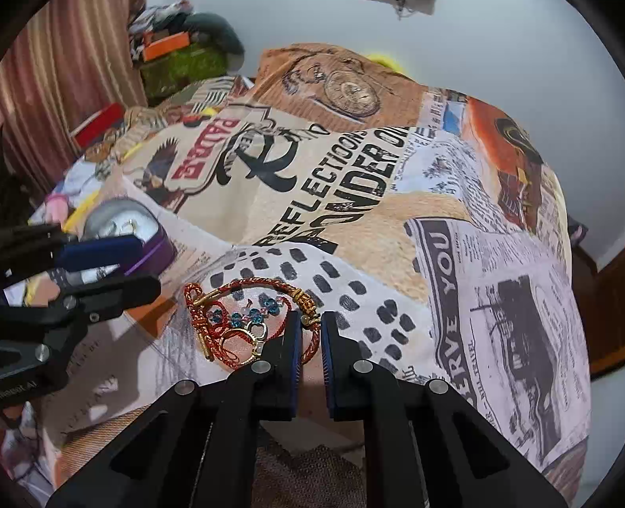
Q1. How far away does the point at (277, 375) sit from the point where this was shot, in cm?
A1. about 7 cm

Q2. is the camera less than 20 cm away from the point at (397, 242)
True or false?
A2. true

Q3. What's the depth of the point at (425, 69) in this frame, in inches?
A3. about 35 in

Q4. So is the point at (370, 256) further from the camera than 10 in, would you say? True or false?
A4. false

